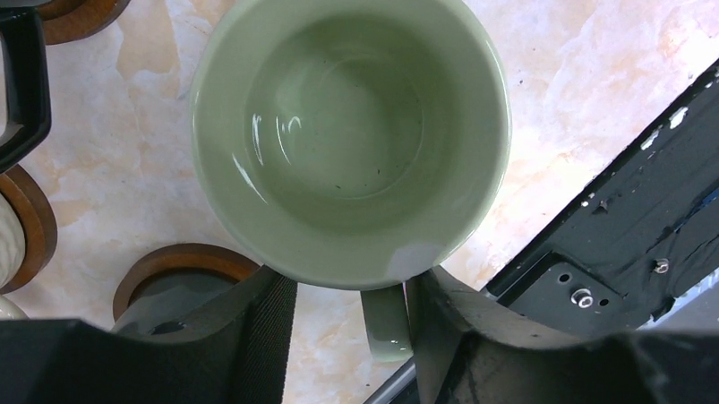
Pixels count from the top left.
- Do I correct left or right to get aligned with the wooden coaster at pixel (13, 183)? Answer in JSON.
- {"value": "left"}
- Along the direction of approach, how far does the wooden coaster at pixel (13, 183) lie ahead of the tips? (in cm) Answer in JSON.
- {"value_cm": 5.7}
